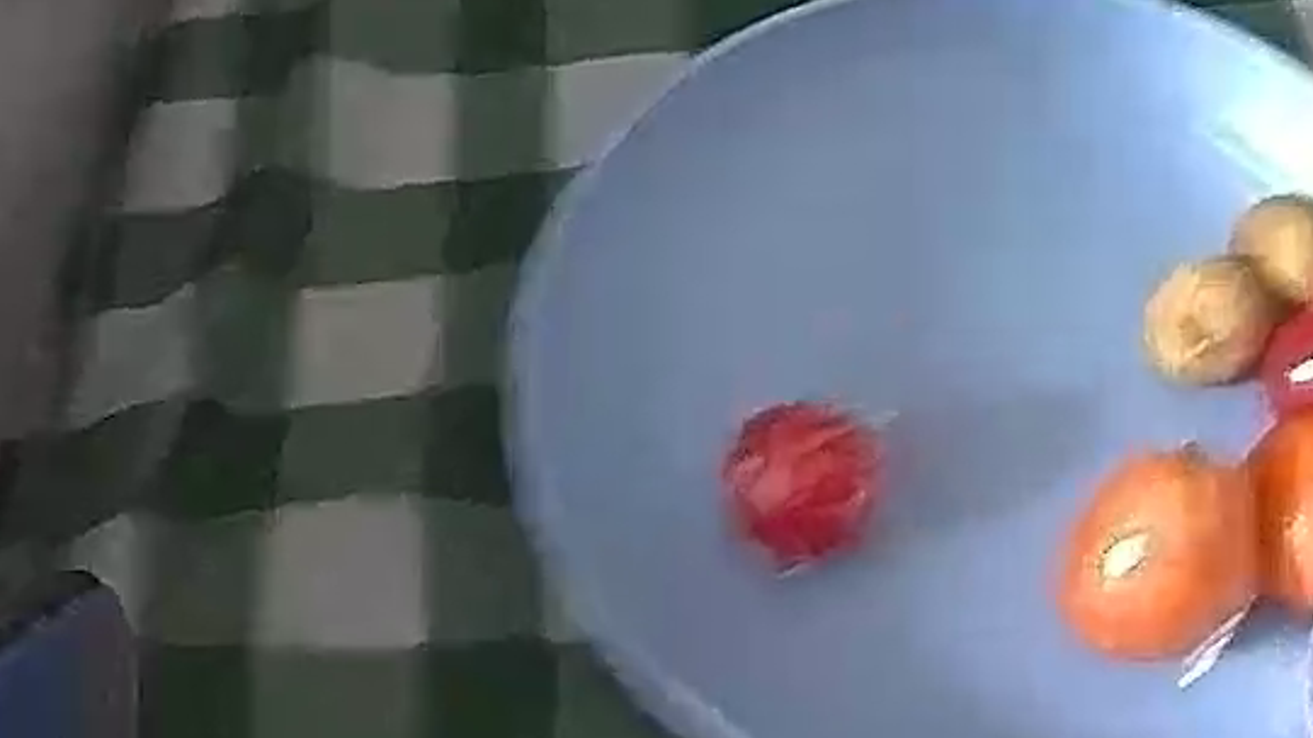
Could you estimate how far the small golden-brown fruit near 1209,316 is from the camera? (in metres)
Somewhere near 0.347 metres.
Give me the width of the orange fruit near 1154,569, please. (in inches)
Around 1.3 inches, I'd say.
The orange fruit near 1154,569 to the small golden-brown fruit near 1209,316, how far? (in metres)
Roughly 0.061 metres.
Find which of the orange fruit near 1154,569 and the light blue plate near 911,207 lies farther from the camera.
The light blue plate is the farther one.
